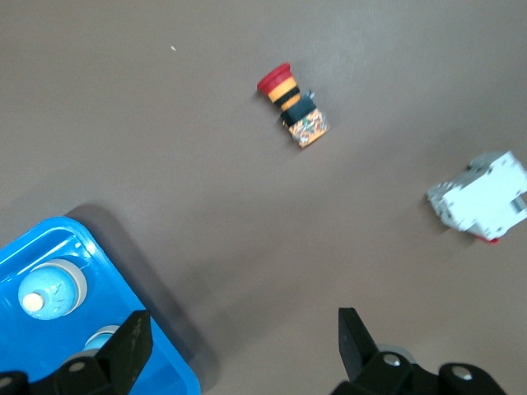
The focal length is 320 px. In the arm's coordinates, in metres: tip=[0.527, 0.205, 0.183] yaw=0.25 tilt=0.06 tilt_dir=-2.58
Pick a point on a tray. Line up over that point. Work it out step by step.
Tray: at (107, 279)
Where the gripper would land: (263, 229)
Gap right in the image ~ -0.181 m
Gap up in the image ~ -0.058 m
Image right, in the arm's axes = (cos(yaw), sin(yaw)) = (cos(0.25), sin(0.25)) = (0.969, 0.247)
Image up, in the arm's axes = (-sin(yaw), cos(yaw)) = (-0.247, 0.969)
Move = gap right * image right + gap up * image up = -0.181 * (0.969, 0.247) + (-0.058) * (-0.247, 0.969) = (-0.161, -0.101) m
New position = tip + move = (0.527, 0.205) + (-0.161, -0.101) = (0.366, 0.104) m
Distance to move = sqrt((-0.161)**2 + (-0.101)**2) = 0.190 m
Lined up before moving (within 0.02 m)? 0.190 >= 0.02, so no
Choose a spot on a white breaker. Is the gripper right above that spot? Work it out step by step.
White breaker: at (482, 198)
Where the gripper would land: (263, 229)
Gap right in the image ~ 0.214 m
Gap up in the image ~ 0.039 m
Image right, in the arm's axes = (cos(yaw), sin(yaw)) = (cos(0.25), sin(0.25)) = (0.969, 0.247)
Image up, in the arm's axes = (-sin(yaw), cos(yaw)) = (-0.247, 0.969)
Move = gap right * image right + gap up * image up = 0.214 * (0.969, 0.247) + 0.039 * (-0.247, 0.969) = (0.198, 0.091) m
New position = tip + move = (0.527, 0.205) + (0.198, 0.091) = (0.725, 0.296) m
Distance to move = sqrt(0.198**2 + 0.091**2) = 0.218 m
Lined up (within 0.02 m)? 0.218 >= 0.02, so no
